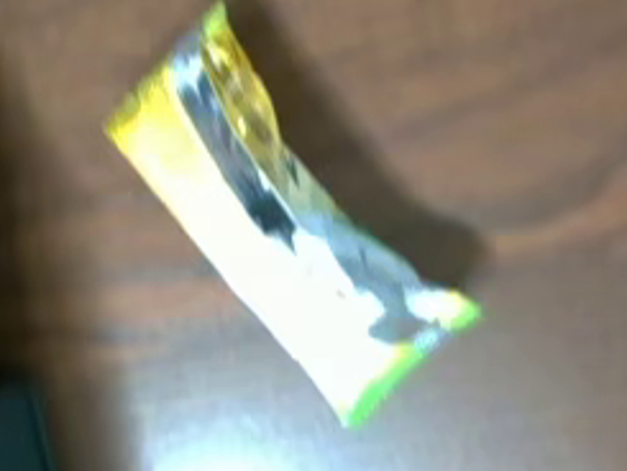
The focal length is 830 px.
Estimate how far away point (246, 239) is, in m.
0.23
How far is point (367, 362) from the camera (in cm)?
23.0
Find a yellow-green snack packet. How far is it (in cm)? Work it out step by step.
Position in the image: (339, 295)
Edges: (156, 66), (412, 366)
Size in pixels = √((412 − 156)² + (366 − 66)²) = 394 px
Physical size ≈ 11.2 cm
Distance from the camera = focal length × physical size / size in pixels = 830 × 11.2 / 394 = 23.6 cm
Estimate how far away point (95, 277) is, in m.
0.28
